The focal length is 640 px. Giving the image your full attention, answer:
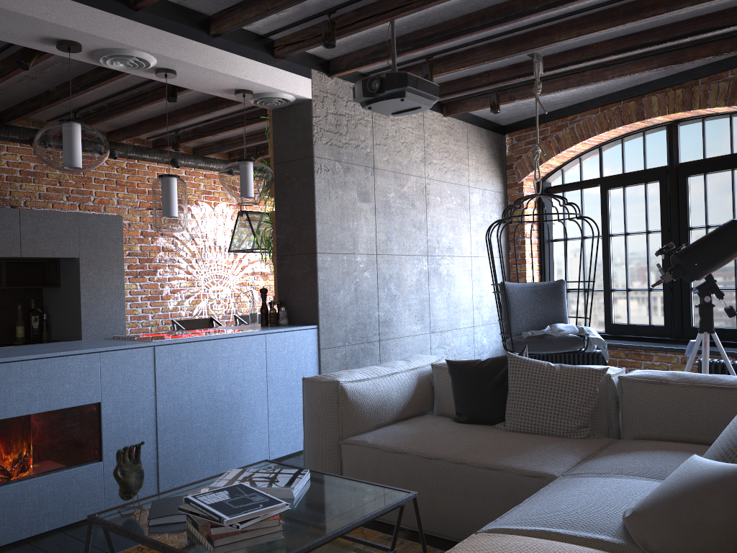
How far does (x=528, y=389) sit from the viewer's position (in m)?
3.02

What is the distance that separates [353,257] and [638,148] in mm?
41145

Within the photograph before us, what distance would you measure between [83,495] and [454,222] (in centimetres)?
387

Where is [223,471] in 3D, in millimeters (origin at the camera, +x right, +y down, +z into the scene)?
(-857, 1126, 3770)

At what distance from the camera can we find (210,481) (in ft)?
7.77

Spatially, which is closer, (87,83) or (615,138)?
(87,83)

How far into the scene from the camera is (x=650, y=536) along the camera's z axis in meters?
1.65

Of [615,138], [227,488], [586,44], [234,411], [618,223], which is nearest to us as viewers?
[227,488]

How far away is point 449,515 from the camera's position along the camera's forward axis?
272 cm

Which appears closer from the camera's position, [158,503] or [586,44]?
[158,503]

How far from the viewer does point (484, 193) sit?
20.8 feet

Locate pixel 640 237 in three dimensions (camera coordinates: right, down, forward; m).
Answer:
(17.48, -2.79, 41.07)

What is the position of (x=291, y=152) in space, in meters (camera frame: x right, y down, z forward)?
(-0.55, -0.92, 4.56)

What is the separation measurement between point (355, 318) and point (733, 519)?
11.1ft

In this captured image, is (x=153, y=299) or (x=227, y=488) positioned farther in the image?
(x=153, y=299)

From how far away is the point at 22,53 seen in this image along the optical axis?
3904 millimetres

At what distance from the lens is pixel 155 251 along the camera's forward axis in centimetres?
686

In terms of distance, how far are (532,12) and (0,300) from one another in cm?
494

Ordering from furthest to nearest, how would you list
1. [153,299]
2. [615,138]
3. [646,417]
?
[153,299] → [615,138] → [646,417]

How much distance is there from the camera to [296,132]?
4532 mm

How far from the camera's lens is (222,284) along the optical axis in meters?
7.55

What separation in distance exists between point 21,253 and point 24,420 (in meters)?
2.64

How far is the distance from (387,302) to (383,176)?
99 cm
